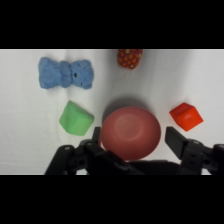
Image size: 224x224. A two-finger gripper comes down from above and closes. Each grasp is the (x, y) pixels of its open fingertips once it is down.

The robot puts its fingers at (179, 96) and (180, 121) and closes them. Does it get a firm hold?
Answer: No

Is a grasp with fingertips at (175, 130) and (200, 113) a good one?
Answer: Yes

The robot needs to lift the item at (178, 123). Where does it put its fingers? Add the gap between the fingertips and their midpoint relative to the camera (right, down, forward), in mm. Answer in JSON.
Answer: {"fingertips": [[172, 124], [196, 108]], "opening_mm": 85, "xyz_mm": [224, 9, 377]}

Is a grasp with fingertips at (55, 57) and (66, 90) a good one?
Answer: Yes

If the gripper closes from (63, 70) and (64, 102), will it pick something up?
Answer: No

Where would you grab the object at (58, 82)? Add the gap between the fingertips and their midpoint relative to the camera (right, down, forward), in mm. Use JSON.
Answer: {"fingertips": [[65, 57], [67, 90]], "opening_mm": 90, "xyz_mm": [-127, -108, 336]}

